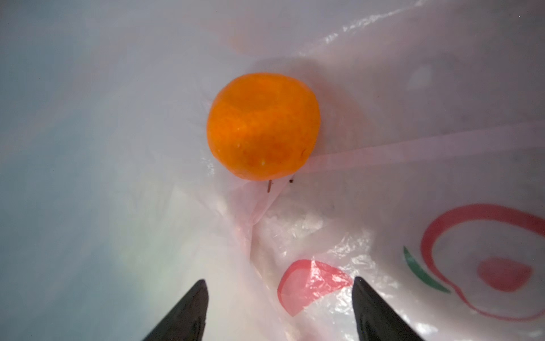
1. How deep is the plastic bag seen at (383, 117) relative to the fingertips, in the gripper's pointing direction? Give it in inches. Just the number.
1.7
2. What's the left-right and up-down distance between where the gripper is pointing and the plastic bag seen at (383, 117)? Give it in inches. Just the number. Positive means right and up.
[2.3, 2.7]
